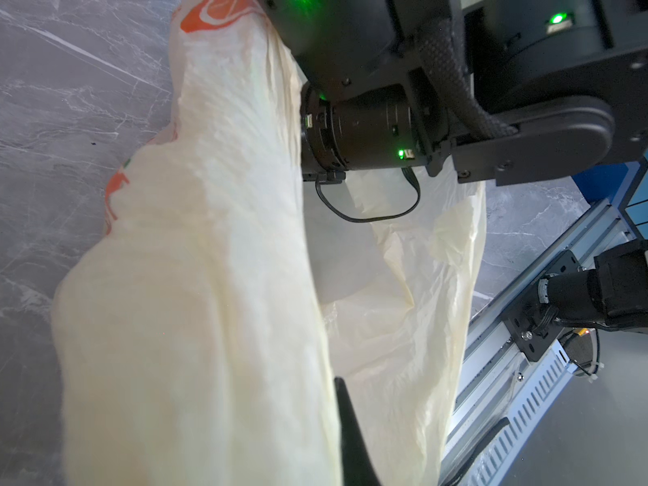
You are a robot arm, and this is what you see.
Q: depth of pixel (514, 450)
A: 31.2 cm.
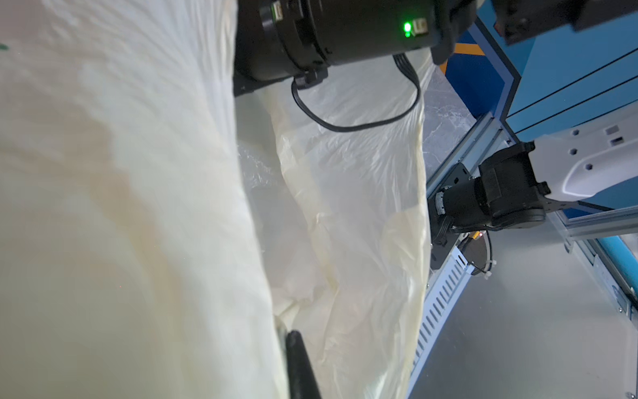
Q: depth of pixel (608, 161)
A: 27.7 cm.
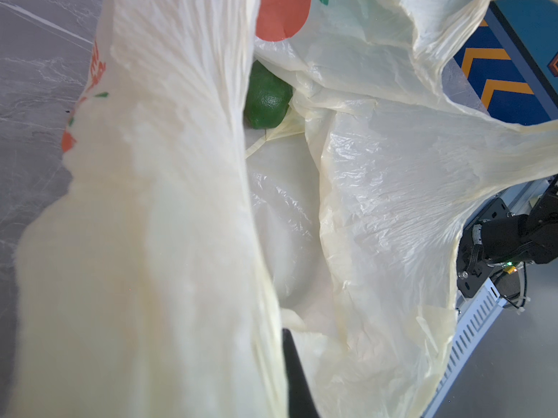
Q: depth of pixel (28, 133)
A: 23.2 cm.
